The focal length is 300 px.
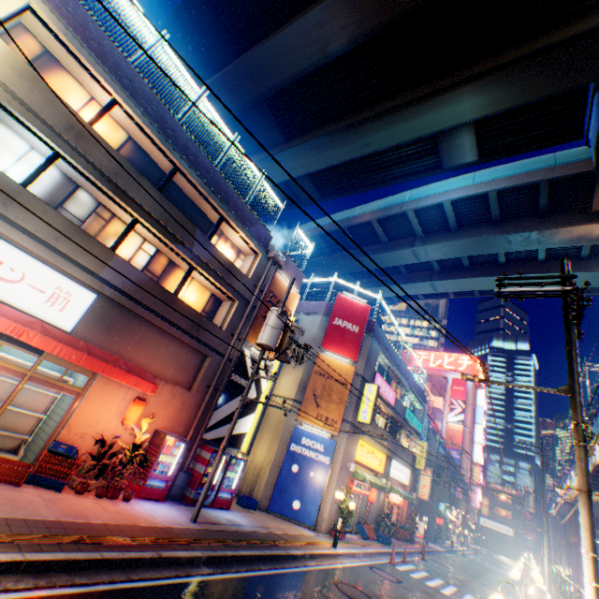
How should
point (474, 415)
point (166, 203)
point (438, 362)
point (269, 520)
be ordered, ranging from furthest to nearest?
point (438, 362)
point (474, 415)
point (269, 520)
point (166, 203)

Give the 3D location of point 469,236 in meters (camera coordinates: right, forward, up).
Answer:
(14.49, 25.55, 5.39)

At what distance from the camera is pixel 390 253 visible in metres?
30.0

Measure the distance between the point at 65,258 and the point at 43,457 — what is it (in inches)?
223

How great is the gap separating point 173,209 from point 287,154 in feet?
54.7

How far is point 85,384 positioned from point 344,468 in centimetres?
1440

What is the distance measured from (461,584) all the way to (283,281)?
67.5ft

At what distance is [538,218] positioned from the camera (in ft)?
75.7

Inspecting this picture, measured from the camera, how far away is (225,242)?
50.5 feet

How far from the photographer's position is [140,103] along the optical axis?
11.1 metres

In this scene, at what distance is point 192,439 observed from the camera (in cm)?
1262

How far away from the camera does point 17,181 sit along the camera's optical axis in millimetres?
9102

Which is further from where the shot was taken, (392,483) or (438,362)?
(438,362)

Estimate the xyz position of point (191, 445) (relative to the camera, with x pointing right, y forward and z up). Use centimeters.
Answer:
(-454, 1259, -612)

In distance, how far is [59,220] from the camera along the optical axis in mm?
9078

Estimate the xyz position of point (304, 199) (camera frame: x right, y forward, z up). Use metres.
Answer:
(0.54, 31.41, 10.45)

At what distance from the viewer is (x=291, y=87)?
2239cm

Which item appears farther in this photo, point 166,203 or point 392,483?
point 392,483

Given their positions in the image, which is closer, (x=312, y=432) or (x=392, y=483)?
(x=312, y=432)

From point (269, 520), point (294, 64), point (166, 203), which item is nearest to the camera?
point (166, 203)

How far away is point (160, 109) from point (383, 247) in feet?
78.8

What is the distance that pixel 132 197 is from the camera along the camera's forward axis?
10773 mm

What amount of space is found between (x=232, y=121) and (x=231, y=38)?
6122 millimetres
